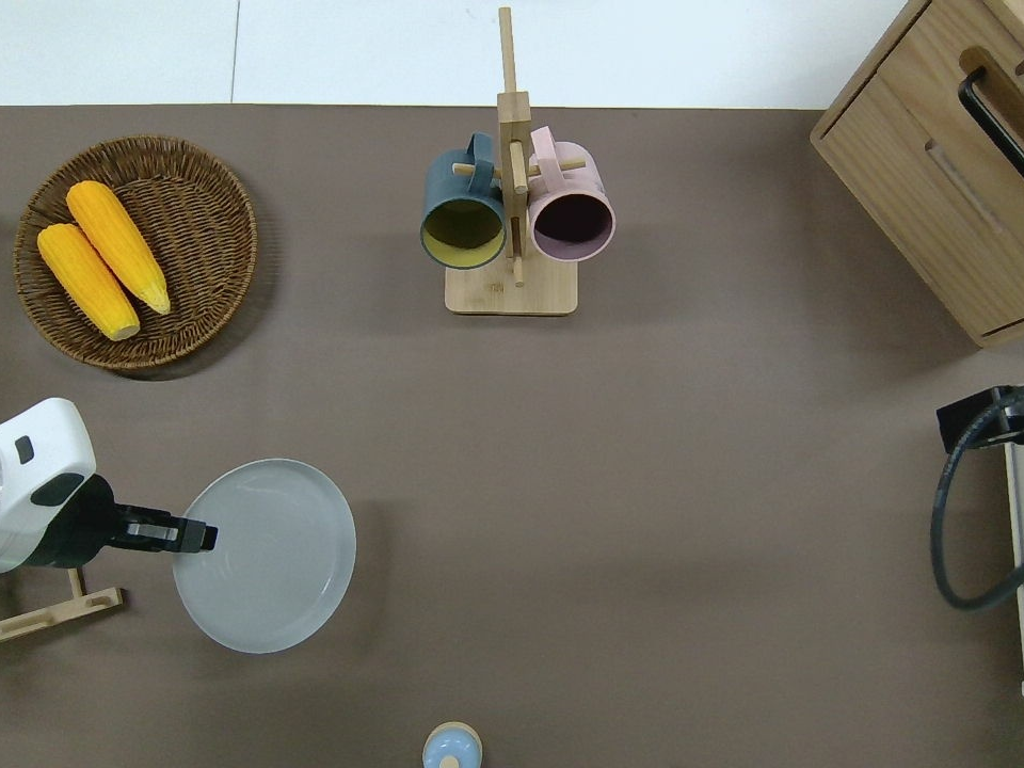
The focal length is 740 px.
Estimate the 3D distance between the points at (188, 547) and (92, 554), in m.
0.073
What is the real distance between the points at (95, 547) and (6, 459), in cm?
9.7
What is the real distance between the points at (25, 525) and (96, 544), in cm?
6.8
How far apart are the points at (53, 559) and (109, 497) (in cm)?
5.5
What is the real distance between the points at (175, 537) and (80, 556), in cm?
6.4
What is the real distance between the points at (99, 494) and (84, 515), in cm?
2.1
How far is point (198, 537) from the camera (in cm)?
65.8
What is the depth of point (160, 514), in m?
0.619
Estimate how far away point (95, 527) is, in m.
0.547
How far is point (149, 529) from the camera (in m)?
0.580
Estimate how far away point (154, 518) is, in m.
0.600
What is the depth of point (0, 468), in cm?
48.5
